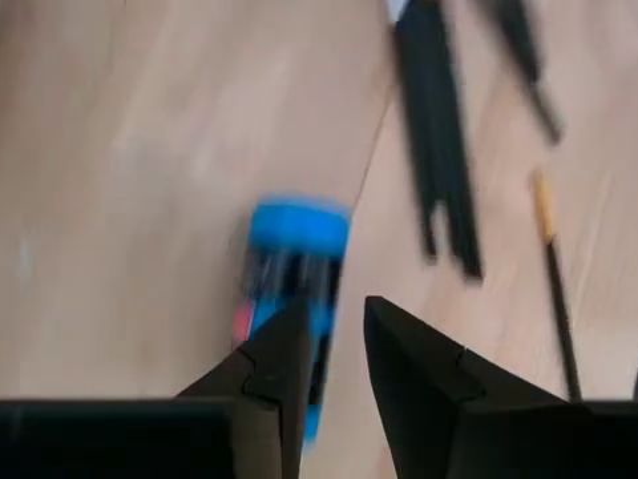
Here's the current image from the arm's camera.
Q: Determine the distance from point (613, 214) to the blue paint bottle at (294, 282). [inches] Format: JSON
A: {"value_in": 8.2}
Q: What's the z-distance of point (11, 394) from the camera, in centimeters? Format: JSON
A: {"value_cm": 12.6}
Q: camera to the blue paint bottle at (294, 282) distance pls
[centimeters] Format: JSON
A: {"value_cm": 13.0}
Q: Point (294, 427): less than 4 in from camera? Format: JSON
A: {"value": true}
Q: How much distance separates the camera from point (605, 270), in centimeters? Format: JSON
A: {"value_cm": 24.3}
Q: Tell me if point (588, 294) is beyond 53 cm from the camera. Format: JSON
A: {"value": false}
